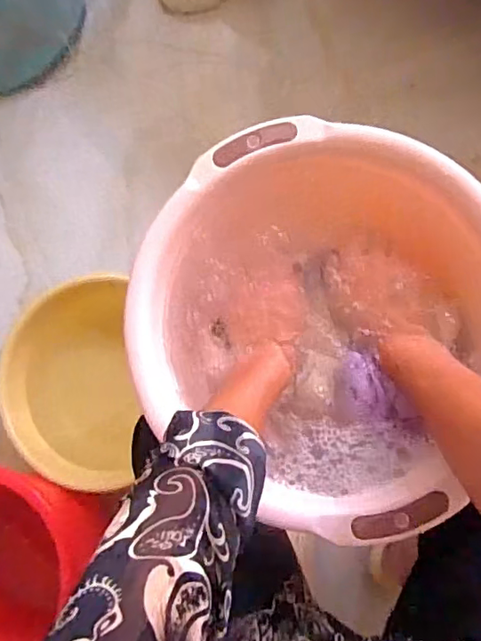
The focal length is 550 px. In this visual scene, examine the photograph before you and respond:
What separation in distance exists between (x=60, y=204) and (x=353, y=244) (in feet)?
2.589

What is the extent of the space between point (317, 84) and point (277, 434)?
906 mm

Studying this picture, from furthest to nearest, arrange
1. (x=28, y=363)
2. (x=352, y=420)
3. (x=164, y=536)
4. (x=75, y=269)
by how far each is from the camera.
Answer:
(x=75, y=269)
(x=28, y=363)
(x=352, y=420)
(x=164, y=536)

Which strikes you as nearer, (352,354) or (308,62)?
(352,354)

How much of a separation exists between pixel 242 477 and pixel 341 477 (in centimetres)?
14.4

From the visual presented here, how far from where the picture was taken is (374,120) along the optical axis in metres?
1.182

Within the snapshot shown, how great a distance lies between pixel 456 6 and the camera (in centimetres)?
106.8

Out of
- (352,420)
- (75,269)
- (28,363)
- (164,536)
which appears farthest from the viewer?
(75,269)

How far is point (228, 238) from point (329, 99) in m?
0.768

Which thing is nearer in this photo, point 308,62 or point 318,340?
point 318,340

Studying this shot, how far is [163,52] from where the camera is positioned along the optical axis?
1.182 m

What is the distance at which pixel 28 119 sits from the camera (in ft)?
3.987

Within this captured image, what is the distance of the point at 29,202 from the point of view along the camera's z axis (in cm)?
117.4

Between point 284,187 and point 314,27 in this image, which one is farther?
point 314,27

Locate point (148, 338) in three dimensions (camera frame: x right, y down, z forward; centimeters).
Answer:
(-8.9, 1.7, 53.1)

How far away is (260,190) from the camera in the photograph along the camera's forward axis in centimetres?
55.1

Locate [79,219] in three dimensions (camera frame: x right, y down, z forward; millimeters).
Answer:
(-337, -213, 1147)

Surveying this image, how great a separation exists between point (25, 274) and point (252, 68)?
2.136 ft

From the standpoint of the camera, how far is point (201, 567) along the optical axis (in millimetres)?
354

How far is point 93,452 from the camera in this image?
110.5cm

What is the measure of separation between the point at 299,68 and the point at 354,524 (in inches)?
39.49

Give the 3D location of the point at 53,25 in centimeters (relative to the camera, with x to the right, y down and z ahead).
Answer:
(-41.7, -66.1, 121.8)

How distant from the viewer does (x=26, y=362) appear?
1.013 meters
